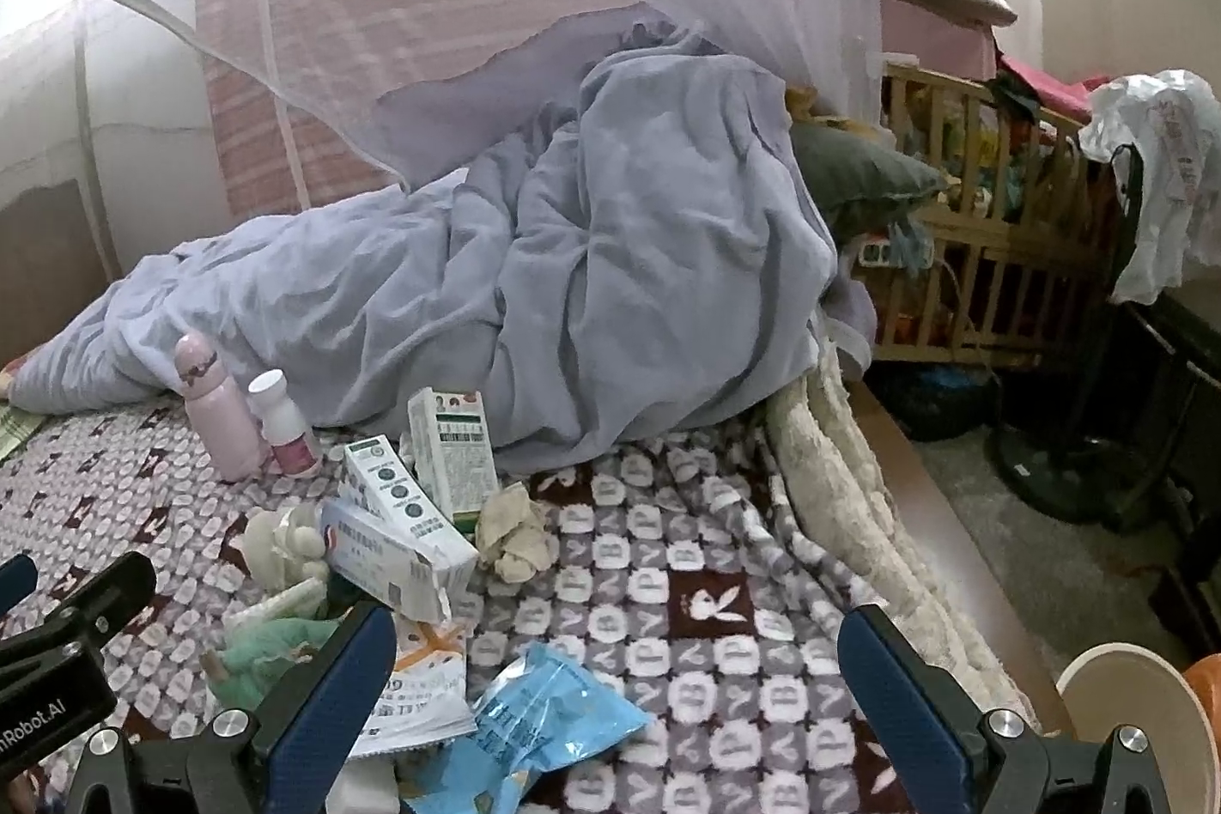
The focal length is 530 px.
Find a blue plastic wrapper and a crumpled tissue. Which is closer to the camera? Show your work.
Blue plastic wrapper: at (535, 742), depth ≈ 21.4 cm
Crumpled tissue: at (513, 531), depth ≈ 33.3 cm
Compare the depths: 21.4 < 33.3
Closer: blue plastic wrapper
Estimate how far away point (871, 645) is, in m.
0.090
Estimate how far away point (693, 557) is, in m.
0.343
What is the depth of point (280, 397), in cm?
43.5
